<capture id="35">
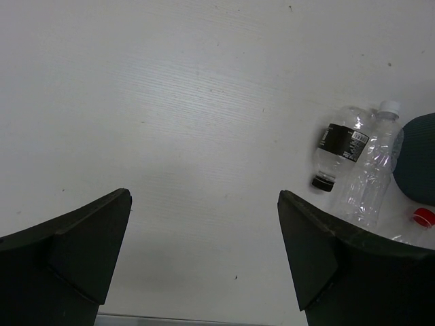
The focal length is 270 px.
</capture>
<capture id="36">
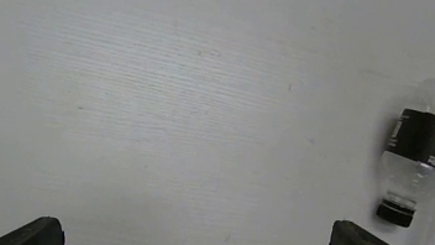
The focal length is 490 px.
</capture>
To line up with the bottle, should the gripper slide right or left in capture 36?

right

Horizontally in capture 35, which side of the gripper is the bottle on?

right

